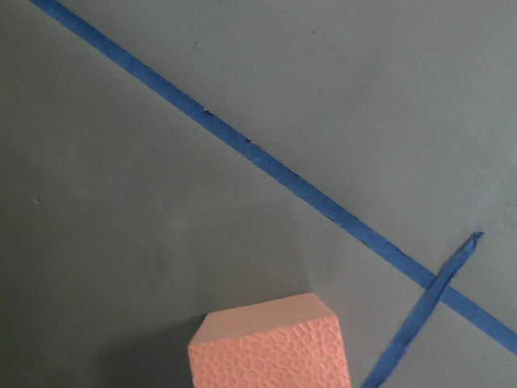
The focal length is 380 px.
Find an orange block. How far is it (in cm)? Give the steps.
Pixel: (280, 343)
Edge pixels: (191, 340), (341, 340)
Size in pixels = 341 - 191 = 150 px
Real size ≈ 5.9 cm
Depth = focal length · real size / size in pixels = 380 · 5.9 / 150 = 14.9 cm
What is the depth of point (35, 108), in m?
0.219
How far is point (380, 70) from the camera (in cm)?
22.3
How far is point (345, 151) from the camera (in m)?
0.217
